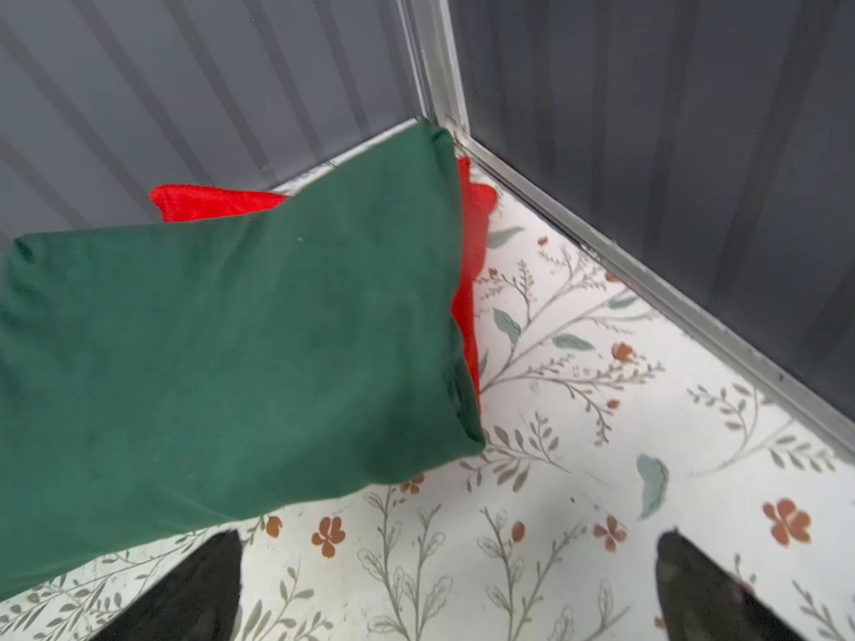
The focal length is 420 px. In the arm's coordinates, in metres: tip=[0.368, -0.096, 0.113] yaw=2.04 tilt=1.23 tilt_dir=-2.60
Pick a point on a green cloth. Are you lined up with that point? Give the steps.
Green cloth: pixel (223, 369)
Spot straight below the gripper: (495, 633)
Error right in the image ≈ -0.107 m
Error up in the image ≈ 0.085 m
Image right, in the arm's axes = (cos(yaw), sin(yaw)) = (cos(2.04), sin(2.04)) = (-0.452, 0.892)
Image up, in the arm's axes = (-sin(yaw), cos(yaw)) = (-0.892, -0.452)
Move = error right × image right + error up × image up = -0.107 × (-0.452, 0.892) + 0.085 × (-0.892, -0.452) = (-0.027, -0.134) m
Target = tip + move = (0.368, -0.096) + (-0.027, -0.134) = (0.341, -0.230) m
Length of the move = √((-0.027)² + (-0.134)²) = 0.137 m
Lined up (within 0.02 m)? 0.137 ≥ 0.02, so no
